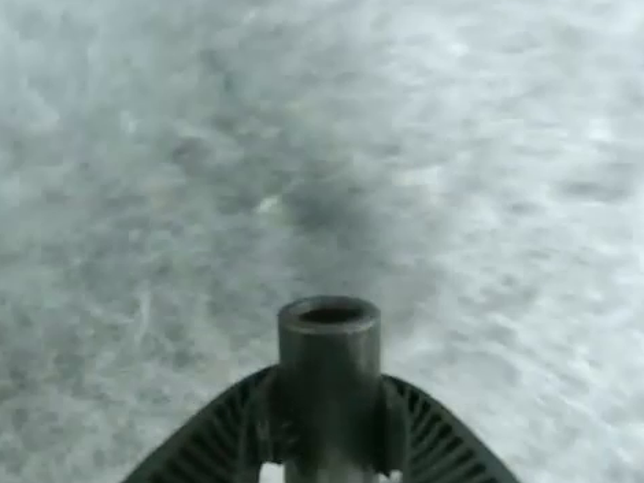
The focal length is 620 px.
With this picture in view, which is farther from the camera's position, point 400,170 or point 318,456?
point 400,170

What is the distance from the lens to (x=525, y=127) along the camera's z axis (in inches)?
6.72

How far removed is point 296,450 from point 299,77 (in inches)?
3.95

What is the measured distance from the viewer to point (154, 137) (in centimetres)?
16.4

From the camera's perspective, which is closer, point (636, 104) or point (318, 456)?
point (318, 456)

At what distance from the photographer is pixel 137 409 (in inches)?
6.05

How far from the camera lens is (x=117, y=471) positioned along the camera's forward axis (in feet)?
0.496

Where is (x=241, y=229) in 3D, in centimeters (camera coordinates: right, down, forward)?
(-2.1, -0.3, 16.2)

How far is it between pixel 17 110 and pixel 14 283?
44mm

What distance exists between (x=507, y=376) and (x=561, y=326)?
0.067 feet

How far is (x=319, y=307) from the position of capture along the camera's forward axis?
0.119m

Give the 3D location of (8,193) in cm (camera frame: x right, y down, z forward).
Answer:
(-7.7, -1.2, 16.0)

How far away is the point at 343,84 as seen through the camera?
0.556 ft

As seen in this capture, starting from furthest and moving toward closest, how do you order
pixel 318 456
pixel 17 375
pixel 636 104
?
pixel 636 104, pixel 17 375, pixel 318 456

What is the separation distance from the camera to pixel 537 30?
6.91 inches

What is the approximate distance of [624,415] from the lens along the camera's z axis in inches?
6.25

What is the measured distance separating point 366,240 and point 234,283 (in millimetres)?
36

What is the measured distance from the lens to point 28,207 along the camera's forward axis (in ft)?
0.524

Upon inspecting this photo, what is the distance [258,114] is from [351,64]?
29 mm

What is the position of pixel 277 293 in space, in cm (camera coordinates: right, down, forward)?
(-1.1, 1.3, 16.0)

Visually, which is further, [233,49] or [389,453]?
[233,49]

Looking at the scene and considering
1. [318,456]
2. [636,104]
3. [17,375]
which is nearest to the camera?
[318,456]

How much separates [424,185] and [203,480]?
101 millimetres
